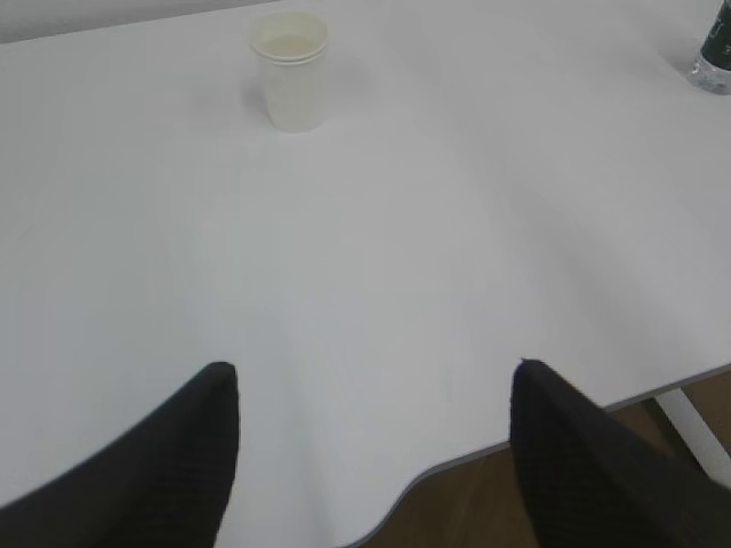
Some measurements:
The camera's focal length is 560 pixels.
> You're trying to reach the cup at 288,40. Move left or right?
For the cup at 288,40, it's left.
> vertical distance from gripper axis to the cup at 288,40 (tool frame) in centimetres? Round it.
Offset is 7 cm up.
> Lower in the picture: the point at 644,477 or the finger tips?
The point at 644,477 is lower in the picture.
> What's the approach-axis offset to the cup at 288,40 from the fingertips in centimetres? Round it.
Around 43 cm to go.
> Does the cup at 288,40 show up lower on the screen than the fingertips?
No.
